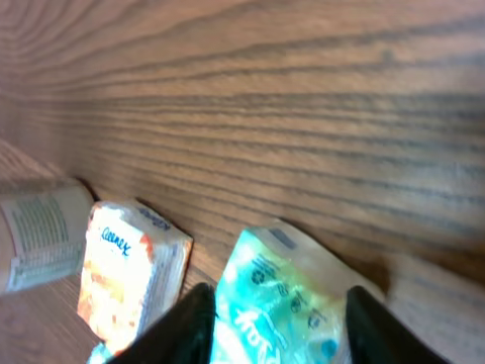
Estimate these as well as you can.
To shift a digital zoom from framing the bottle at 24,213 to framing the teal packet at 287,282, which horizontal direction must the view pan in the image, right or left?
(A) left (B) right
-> B
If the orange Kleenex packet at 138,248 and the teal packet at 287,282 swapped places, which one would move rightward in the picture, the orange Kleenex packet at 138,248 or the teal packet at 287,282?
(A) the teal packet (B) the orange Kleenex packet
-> B
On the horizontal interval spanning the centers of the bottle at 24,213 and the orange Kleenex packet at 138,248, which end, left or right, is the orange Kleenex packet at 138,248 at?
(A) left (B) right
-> B
